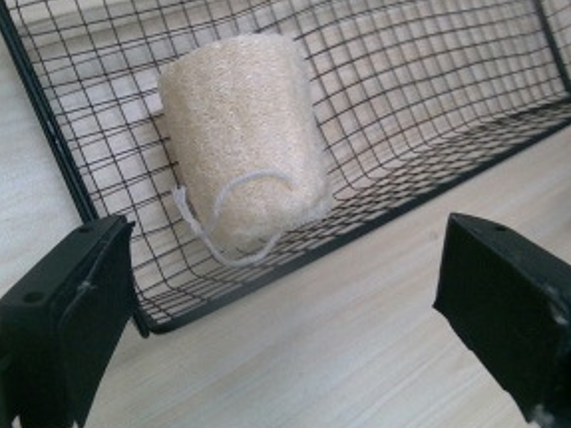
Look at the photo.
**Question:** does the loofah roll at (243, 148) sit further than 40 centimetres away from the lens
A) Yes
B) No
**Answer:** B)

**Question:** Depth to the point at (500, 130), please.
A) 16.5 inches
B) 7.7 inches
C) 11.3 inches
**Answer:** C)

